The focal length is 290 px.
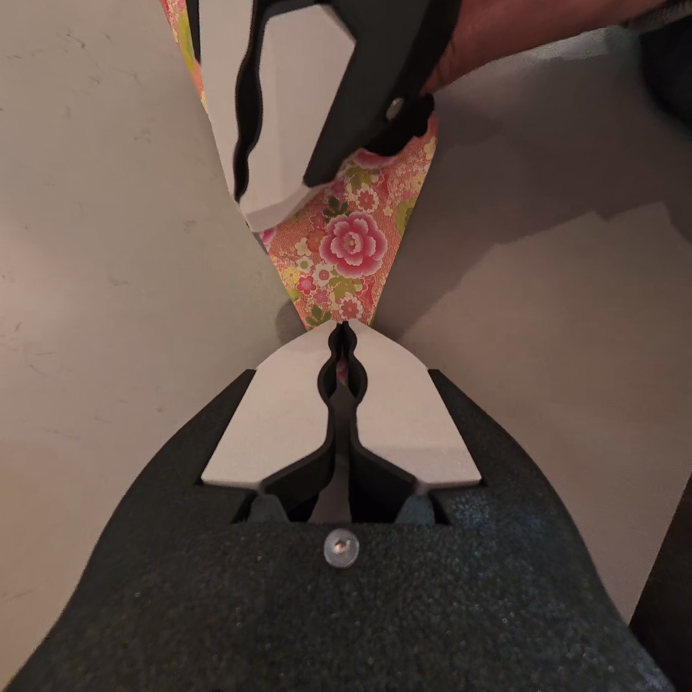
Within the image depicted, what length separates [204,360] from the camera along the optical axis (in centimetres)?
14.5

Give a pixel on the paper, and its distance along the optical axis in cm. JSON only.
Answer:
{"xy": [348, 255], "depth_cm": 14.9}

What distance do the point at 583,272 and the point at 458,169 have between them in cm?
8.3

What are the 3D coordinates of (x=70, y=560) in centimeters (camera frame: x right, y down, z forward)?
(-13.0, 10.2, 13.7)

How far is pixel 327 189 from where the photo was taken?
0.495ft

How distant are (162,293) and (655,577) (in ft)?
0.896

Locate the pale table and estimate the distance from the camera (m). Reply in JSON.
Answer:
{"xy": [112, 262], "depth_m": 0.150}

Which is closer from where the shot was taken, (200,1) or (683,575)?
(200,1)

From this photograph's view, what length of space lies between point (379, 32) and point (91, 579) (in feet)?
0.397

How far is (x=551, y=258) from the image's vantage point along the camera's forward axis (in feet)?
0.487

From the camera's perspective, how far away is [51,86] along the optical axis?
0.157 m

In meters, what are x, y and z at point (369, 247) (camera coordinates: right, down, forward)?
(0.012, -0.050, 0.149)

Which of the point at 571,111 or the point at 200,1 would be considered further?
the point at 571,111

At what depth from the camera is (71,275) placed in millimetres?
149

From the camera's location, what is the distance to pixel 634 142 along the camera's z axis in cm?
15.3

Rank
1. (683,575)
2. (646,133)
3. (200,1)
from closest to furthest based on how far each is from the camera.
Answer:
1. (200,1)
2. (683,575)
3. (646,133)

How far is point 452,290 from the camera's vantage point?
0.148m

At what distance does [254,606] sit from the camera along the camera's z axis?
1.68 inches

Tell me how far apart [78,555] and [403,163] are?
25.0cm
